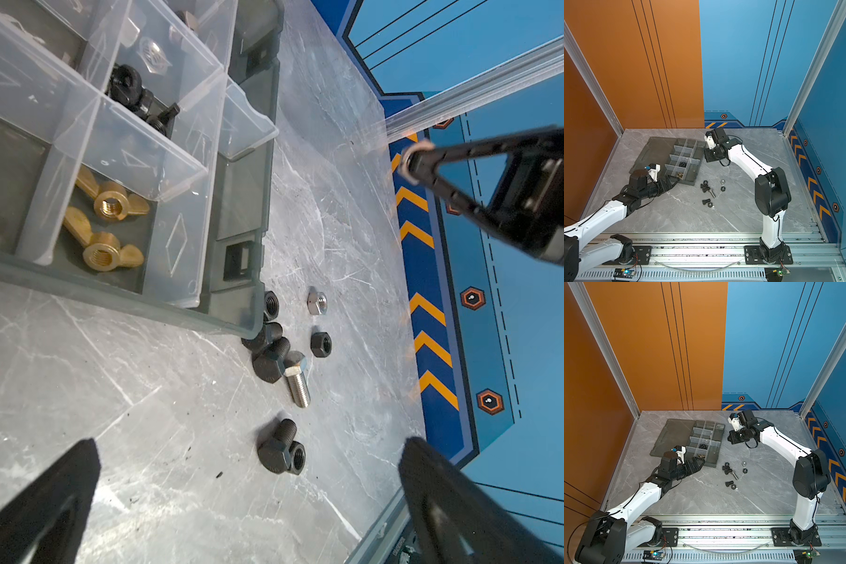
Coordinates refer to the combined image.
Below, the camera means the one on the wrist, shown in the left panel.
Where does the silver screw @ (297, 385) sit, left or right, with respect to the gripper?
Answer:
I'd say right.
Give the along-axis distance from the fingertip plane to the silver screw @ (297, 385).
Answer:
The silver screw @ (297, 385) is 16 cm ahead.
